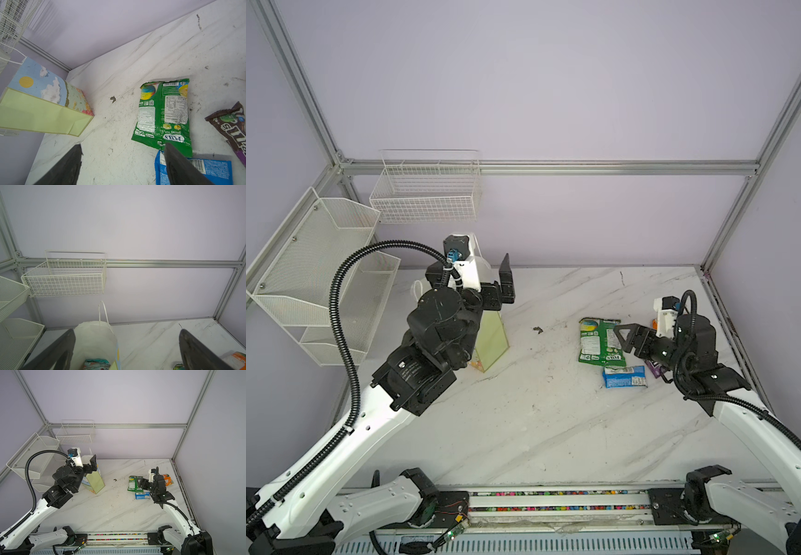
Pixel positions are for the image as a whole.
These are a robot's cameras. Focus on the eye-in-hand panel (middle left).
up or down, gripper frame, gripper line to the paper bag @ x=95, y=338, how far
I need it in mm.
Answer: down 251
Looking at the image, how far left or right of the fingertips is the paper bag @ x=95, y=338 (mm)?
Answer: left 110
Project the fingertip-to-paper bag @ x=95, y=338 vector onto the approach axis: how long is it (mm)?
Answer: 169
